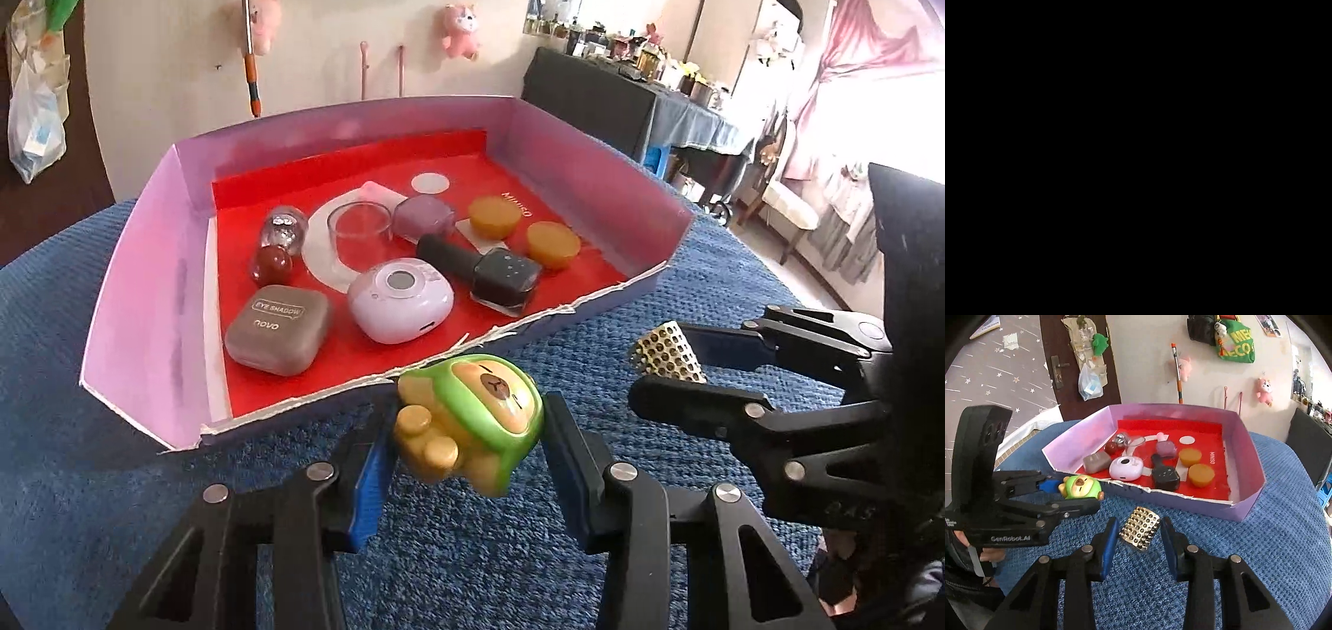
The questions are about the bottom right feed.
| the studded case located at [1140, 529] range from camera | 104mm |
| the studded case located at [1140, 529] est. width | 23mm |
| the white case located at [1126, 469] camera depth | 212mm |
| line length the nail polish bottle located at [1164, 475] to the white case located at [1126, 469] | 54mm |
